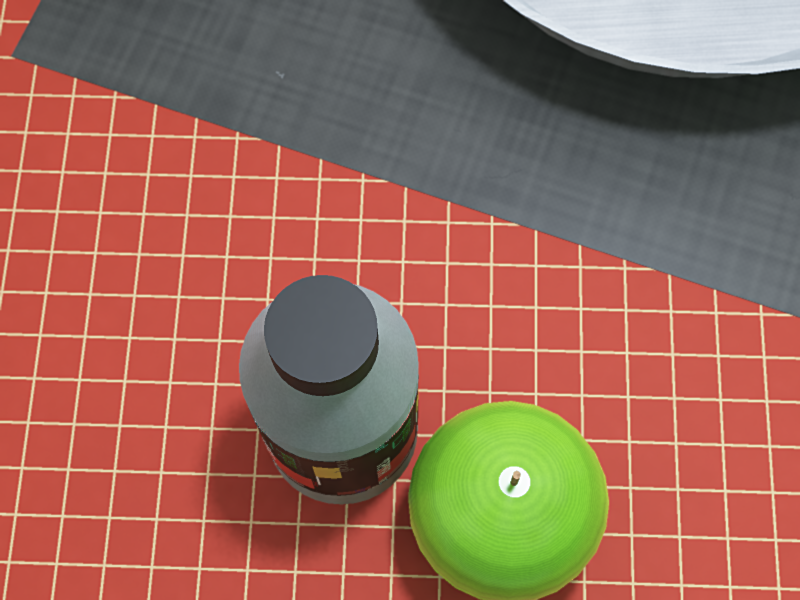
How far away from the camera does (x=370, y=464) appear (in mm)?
386

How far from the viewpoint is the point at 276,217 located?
468 mm

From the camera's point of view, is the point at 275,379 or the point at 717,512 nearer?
the point at 275,379

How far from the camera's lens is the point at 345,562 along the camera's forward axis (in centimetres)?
42.5

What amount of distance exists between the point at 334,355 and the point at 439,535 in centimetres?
7.8

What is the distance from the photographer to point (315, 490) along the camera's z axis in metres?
0.415

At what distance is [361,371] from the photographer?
339 mm

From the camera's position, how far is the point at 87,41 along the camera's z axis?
49.3 centimetres

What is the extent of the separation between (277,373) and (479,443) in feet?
0.229

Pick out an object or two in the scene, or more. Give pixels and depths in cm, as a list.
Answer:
- bottle [333, 388]: 33.9 cm

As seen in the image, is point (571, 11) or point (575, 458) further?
point (571, 11)

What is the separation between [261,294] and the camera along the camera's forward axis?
457mm

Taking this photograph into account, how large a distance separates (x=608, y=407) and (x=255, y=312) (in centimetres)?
12.8

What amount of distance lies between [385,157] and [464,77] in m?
0.045

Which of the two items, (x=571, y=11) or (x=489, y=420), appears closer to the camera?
(x=489, y=420)

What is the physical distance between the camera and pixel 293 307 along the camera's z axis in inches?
13.39

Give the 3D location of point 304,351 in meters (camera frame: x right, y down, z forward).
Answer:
(-0.025, 0.013, 0.336)

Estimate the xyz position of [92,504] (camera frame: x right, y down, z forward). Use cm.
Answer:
(-10.4, 6.9, 43.2)
